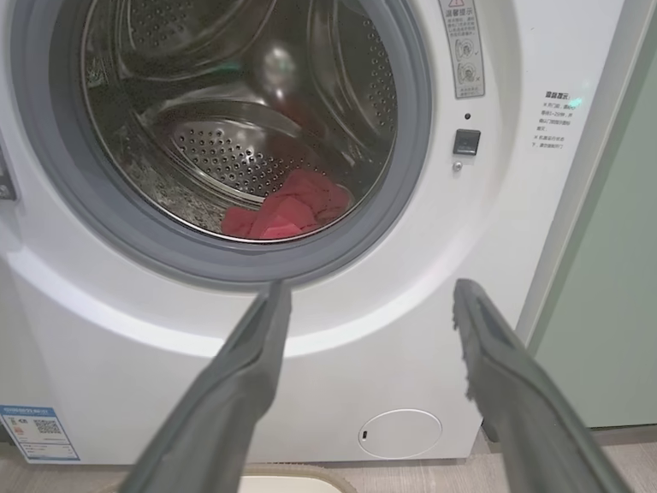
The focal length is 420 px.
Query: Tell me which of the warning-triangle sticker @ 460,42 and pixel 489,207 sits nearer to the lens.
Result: The warning-triangle sticker @ 460,42.
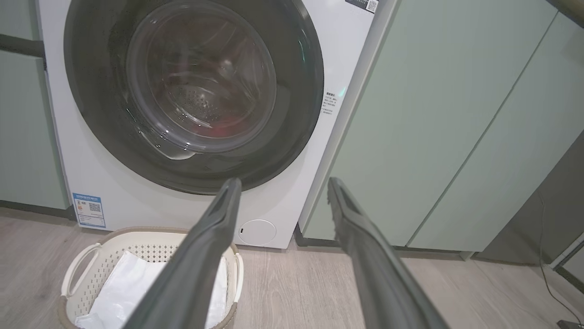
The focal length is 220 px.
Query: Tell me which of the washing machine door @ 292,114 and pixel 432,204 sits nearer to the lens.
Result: The washing machine door @ 292,114.
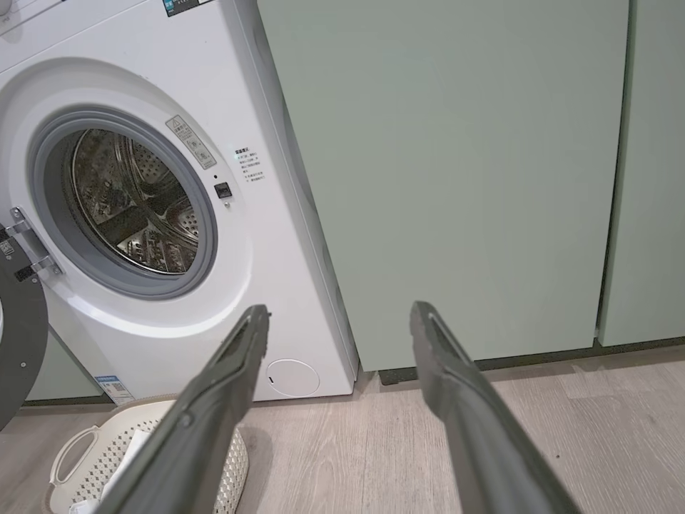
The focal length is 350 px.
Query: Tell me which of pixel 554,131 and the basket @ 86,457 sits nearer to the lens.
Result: Pixel 554,131.
